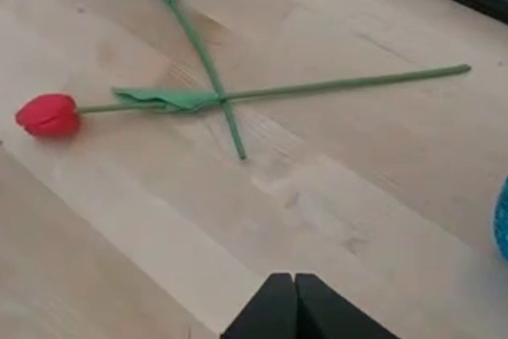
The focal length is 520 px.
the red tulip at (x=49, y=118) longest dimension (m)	0.051
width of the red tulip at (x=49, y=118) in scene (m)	0.033
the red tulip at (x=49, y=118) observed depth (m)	0.395
